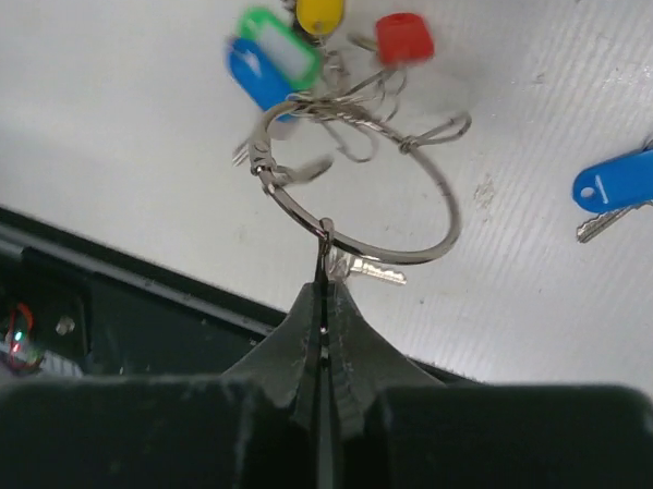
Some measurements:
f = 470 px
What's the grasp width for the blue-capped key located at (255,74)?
19mm

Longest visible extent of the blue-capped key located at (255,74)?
40mm

